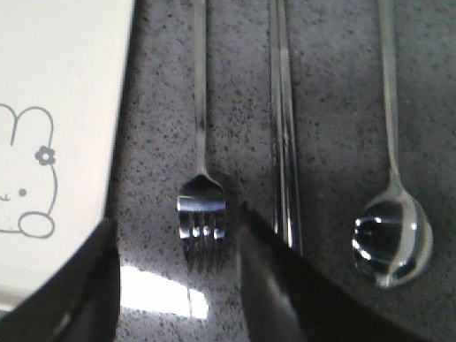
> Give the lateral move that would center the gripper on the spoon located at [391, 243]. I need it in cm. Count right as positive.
+10.4
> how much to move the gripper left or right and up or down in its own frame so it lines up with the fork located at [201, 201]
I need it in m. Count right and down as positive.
[+0.012, +0.040]
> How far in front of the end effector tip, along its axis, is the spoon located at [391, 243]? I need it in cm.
8.3
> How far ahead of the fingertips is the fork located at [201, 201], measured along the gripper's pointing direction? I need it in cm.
9.3
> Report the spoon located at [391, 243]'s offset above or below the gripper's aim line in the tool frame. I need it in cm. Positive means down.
+5.7
